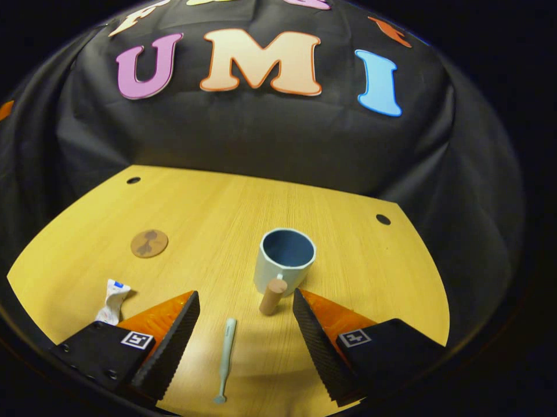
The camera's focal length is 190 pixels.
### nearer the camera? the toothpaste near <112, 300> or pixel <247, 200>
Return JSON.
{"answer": "toothpaste near <112, 300>"}

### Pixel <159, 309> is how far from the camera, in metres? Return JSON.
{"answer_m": 0.087}

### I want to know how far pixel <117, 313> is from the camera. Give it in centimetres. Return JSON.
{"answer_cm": 15.6}

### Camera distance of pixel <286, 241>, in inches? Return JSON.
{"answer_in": 11.4}

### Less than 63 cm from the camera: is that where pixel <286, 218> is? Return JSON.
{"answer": true}

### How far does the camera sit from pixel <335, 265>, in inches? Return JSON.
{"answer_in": 14.2}

